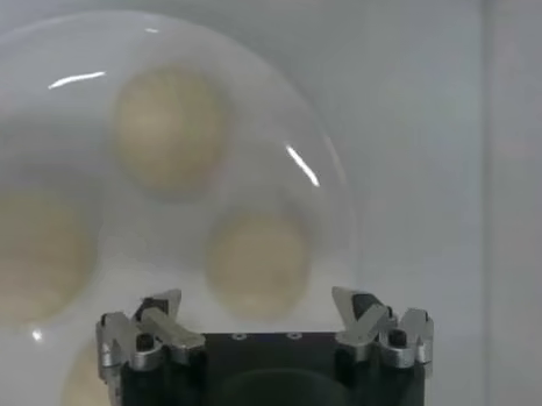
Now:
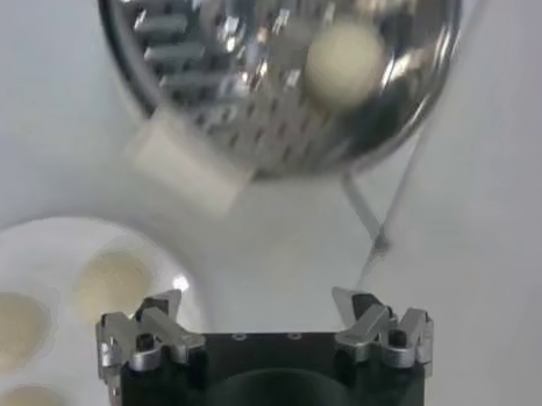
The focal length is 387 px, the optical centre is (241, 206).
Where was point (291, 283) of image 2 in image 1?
[397, 63]
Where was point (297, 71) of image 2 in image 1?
out of view
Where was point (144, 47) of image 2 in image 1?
out of view
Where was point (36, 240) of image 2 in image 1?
[20, 82]
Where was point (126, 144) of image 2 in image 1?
out of view
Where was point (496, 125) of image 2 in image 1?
out of view
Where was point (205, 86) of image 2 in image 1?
out of view
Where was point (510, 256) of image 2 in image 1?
out of view
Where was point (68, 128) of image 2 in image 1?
out of view
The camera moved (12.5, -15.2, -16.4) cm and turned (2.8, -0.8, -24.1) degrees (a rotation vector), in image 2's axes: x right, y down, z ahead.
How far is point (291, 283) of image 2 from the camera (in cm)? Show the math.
Same point in image 1: (397, 63)
Lens distortion: small
Without the rotation = (397, 63) rotated by (-2.8, 0.8, 24.1) degrees = (442, 159)
Shift in x = 442 - 291 = 151 px
Pixels from centre = 442 - 241 = 201 px
Depth = (focal length · move right - pixels from centre · move ahead) / shift = (387 · 12.5 - 201 · (-16.4)) / 151 = (4837.5 - (-3296.4)) / 151 = 8133.9 / 151 = 53.9 cm
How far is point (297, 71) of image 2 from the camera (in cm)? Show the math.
Same point in image 1: out of view, so can't triangulate
Estimated depth ≈ 35.9 cm
